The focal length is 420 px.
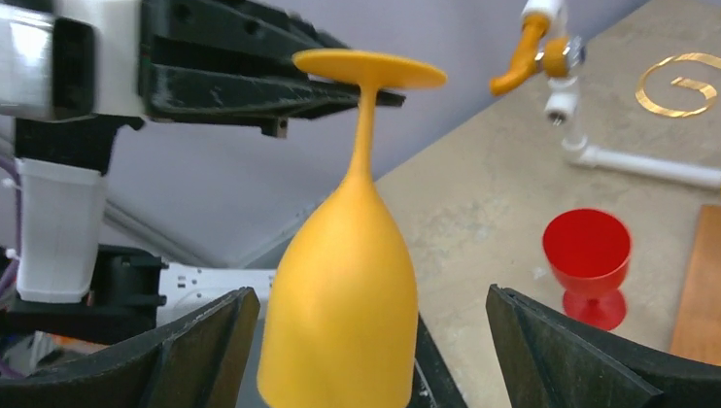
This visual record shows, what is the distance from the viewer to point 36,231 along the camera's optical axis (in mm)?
339

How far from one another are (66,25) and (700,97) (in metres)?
0.777

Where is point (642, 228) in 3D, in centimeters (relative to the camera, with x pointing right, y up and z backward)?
(38.3, -3.4, -55.2)

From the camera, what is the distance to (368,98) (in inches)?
8.18

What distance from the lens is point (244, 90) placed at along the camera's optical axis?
0.214 meters

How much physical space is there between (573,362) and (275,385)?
6.03 inches

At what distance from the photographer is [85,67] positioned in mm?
192

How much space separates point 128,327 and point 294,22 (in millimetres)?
352

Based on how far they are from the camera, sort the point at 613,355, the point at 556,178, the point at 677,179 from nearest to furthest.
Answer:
the point at 613,355 < the point at 677,179 < the point at 556,178

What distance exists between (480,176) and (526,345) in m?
0.645

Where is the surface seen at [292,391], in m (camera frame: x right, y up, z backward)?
(-0.031, -0.086, -0.193)

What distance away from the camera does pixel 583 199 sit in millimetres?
614

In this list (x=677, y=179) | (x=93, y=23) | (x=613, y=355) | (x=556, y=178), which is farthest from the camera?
(x=556, y=178)

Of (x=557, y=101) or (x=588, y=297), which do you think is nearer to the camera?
(x=588, y=297)

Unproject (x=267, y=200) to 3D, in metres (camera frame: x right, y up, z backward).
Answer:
(-0.175, 0.007, -0.811)

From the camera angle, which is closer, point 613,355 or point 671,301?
point 613,355

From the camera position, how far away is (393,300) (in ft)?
0.651

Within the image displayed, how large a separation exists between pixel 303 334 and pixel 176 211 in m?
0.643

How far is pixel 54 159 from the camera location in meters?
0.307

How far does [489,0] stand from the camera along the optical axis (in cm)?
69.4

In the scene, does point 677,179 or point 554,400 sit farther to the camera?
point 677,179

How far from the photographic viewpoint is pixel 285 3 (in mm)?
597

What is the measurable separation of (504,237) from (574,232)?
0.184 meters
